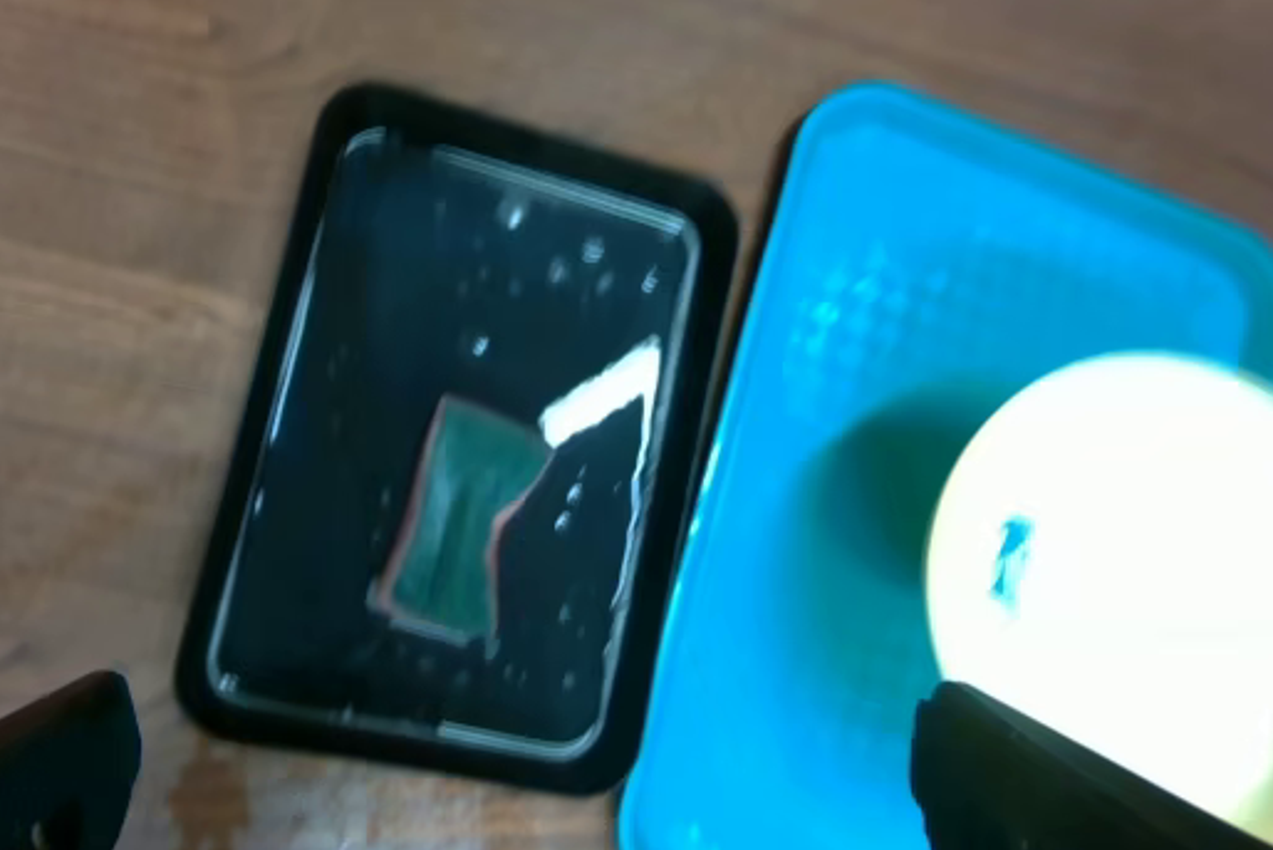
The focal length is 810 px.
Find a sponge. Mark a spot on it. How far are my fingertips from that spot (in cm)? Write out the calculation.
Where the fingertips would meet: at (520, 719), depth ≈ 9.5 cm
Sponge: at (454, 511), depth ≈ 35.7 cm
Forward = object depth - fingertip depth = 35.7 - 9.5 = 26.2 cm
Right of the fingertips ≈ -3.2 cm
Down from the fingertips ≈ 0.1 cm
Distance = sqrt(forward^2 + right^2 + down^2) = sqrt(26.2^2 + (-3.2)^2 + 0.1^2) = 26.4 cm
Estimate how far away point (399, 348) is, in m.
0.358
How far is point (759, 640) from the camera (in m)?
0.381
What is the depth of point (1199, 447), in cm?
31.7
